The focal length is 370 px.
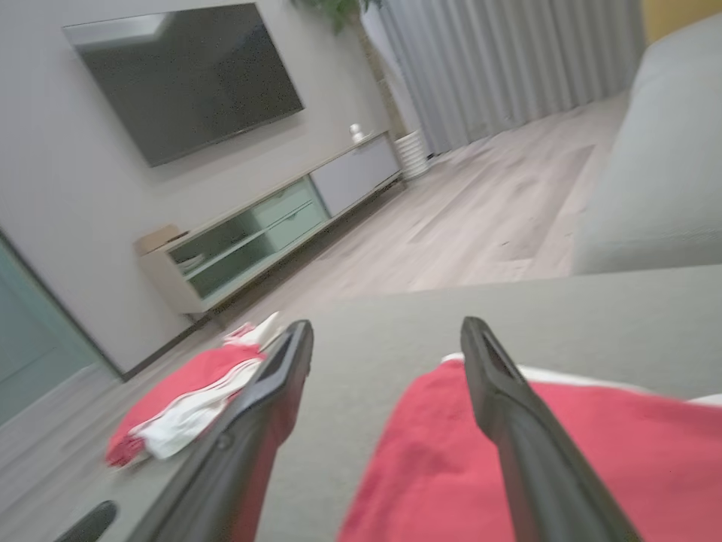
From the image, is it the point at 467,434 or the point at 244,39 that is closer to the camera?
the point at 467,434

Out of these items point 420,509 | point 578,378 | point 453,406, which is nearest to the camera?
point 420,509

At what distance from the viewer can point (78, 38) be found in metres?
1.91

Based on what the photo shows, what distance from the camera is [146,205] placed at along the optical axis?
2.12m

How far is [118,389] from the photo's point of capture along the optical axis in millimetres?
1916

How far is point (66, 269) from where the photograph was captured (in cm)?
184.6

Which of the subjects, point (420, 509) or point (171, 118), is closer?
point (420, 509)

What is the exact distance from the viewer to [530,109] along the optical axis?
329.1 centimetres

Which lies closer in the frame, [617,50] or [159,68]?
[159,68]

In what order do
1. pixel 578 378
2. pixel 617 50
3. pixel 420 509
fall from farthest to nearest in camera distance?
pixel 617 50
pixel 578 378
pixel 420 509

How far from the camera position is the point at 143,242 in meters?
1.96

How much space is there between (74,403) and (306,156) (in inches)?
84.31

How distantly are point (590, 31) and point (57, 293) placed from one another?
3.85 meters

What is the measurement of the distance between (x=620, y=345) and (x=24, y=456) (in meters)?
2.40

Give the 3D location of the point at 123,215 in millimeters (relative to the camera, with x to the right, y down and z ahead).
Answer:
(-1249, -288, 2036)

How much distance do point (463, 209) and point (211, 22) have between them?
1.91 metres

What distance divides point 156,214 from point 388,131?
1.81 metres

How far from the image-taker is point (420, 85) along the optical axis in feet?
12.35

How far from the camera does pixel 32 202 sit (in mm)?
1788

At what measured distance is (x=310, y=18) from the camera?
3.03 metres

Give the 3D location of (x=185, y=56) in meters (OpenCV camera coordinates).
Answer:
(-1.003, -1.223, 2.250)

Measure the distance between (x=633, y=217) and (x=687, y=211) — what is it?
5.5 cm

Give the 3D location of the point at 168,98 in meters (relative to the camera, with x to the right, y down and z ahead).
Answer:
(-1.061, -0.952, 2.168)
